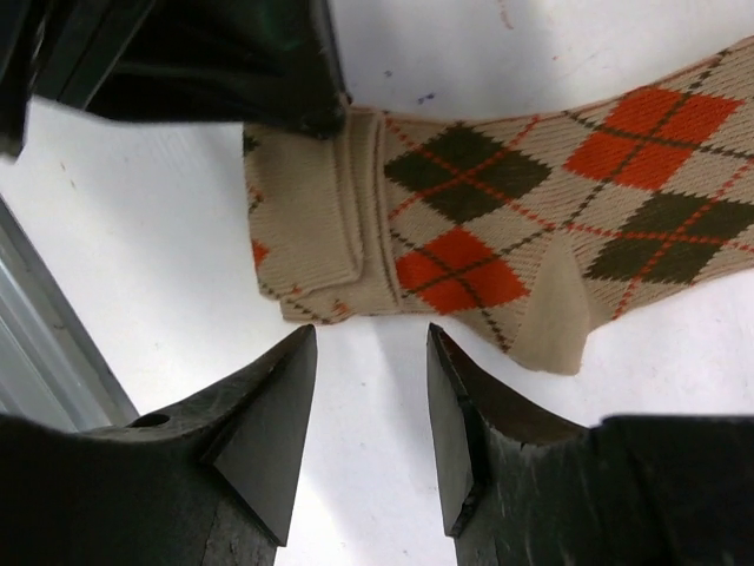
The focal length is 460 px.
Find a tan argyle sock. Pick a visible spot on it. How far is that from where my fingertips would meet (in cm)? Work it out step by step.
Where the fingertips would meet: at (369, 338), depth: about 14.9 cm
Tan argyle sock: at (530, 229), depth: about 16.7 cm
Forward = object depth - fingertip depth = 16.7 - 14.9 = 1.8 cm
Right of the fingertips: about 5.7 cm
Down from the fingertips: about -3.7 cm
Distance = sqrt(forward^2 + right^2 + down^2) = sqrt(1.8^2 + 5.7^2 + (-3.7)^2) = 7.0 cm
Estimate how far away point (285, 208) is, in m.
0.163
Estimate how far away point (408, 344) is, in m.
0.197
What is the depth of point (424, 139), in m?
0.165
